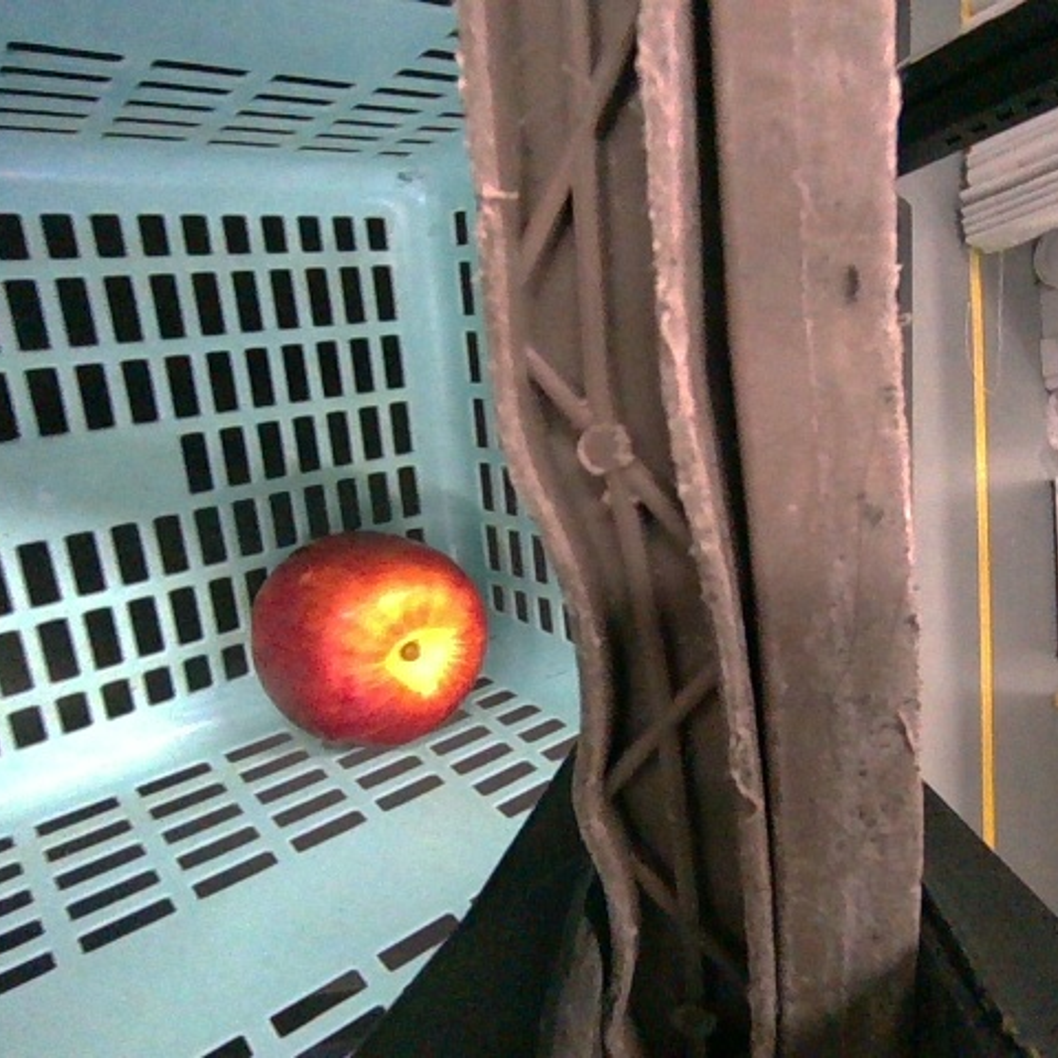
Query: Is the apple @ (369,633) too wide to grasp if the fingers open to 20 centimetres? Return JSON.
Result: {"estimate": false}
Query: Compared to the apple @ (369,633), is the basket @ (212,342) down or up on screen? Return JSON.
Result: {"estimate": "up"}
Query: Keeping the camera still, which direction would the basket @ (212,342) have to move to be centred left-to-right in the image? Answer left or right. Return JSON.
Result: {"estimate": "right"}
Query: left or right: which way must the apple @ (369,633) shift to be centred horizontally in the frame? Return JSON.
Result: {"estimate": "right"}
